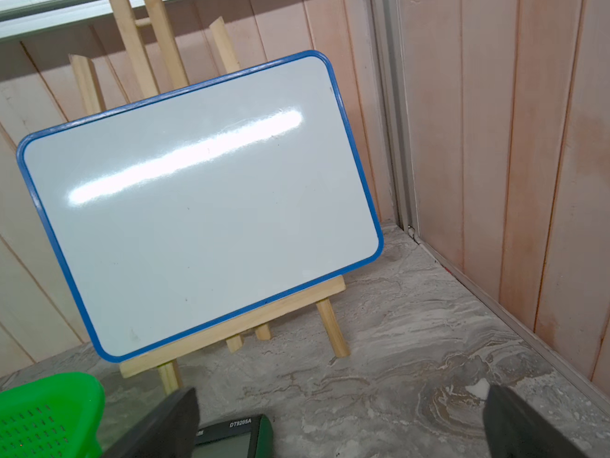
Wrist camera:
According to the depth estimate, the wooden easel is 12.2 inches from the camera.
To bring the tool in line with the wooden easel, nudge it left.
